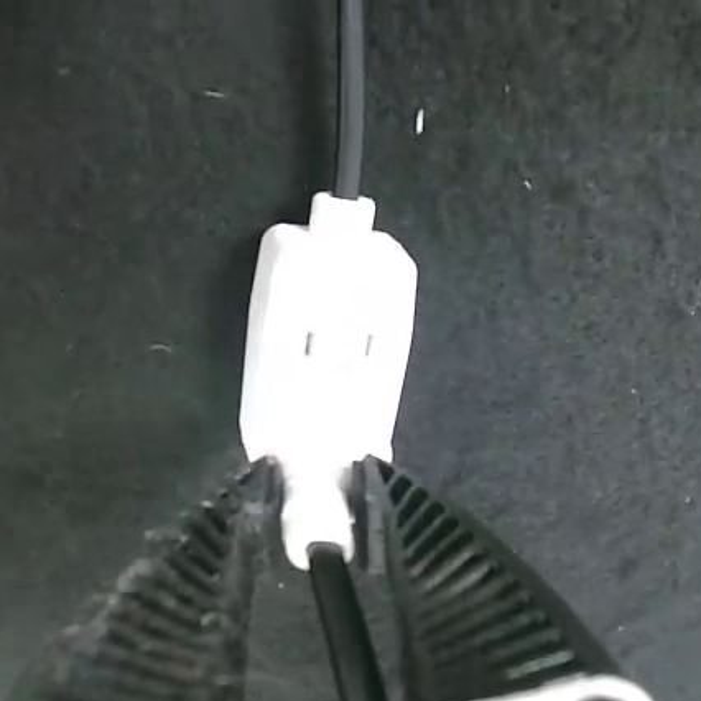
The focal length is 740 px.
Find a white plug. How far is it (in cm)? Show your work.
Pixel: (333, 300)
Edges: (303, 568), (344, 200)
Size in the image = √((344 − 303)² + (568 − 200)²) = 370 px
Physical size ≈ 6.9 cm
Depth = focal length × physical size / size in the image = 740 × 6.9 / 370 = 13.8 cm
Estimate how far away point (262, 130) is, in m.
0.14
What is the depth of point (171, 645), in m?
0.09
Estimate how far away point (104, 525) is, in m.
0.17
